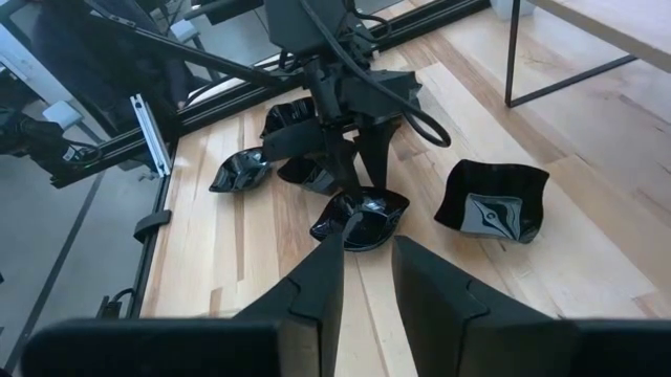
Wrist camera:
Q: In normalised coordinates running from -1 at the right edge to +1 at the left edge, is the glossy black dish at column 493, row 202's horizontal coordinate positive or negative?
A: negative
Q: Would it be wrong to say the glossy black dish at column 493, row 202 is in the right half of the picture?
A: no
